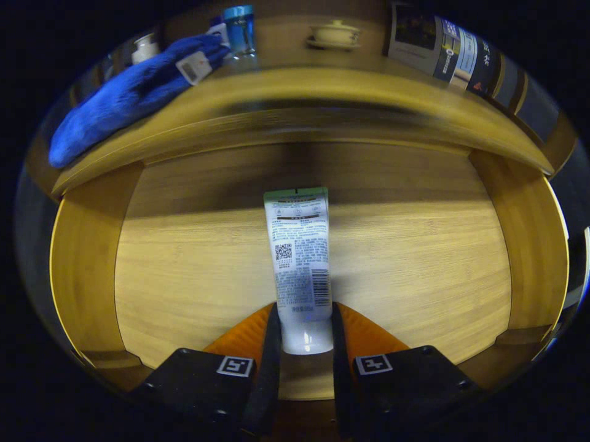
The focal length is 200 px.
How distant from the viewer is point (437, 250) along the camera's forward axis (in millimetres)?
162

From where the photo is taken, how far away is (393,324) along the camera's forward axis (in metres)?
0.141

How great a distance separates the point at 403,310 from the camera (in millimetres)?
145

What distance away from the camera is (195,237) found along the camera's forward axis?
0.180m

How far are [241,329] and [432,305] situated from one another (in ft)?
0.560

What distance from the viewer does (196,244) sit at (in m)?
0.177

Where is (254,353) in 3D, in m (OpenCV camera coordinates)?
(-0.022, 0.076, 0.079)

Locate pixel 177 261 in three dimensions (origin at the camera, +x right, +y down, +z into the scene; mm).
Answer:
(-117, 45, 172)

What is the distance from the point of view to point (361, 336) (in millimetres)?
91

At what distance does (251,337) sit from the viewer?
9.6 centimetres

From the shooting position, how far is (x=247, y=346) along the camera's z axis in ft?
0.280

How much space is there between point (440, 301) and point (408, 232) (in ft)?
0.292

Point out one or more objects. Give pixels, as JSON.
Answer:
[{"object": "saucer", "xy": [329, 45]}, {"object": "small white bottle", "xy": [144, 48]}, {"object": "blue-capped bottle", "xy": [239, 31]}, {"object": "white tube", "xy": [300, 258]}, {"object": "blue towel", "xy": [129, 95]}, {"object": "open wooden drawer", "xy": [412, 258]}]
